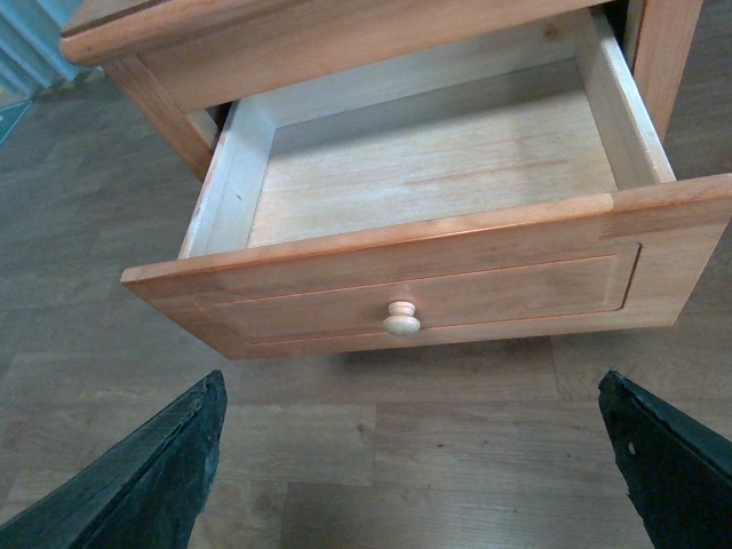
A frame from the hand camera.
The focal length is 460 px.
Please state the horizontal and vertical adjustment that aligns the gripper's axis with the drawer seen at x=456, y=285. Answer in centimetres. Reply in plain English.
To center the drawer seen at x=456, y=285 on the tool axis, the gripper moves 4.9 centimetres right and 7.8 centimetres down.
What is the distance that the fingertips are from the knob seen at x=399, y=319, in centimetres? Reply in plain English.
Around 20.4 centimetres, I'd say.
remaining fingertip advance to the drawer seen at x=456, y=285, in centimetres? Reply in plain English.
That'd be 17.4 centimetres.
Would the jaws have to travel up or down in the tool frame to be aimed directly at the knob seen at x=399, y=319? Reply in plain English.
In the gripper's own frame, pointing straight at the knob seen at x=399, y=319 requires the gripper to move down.
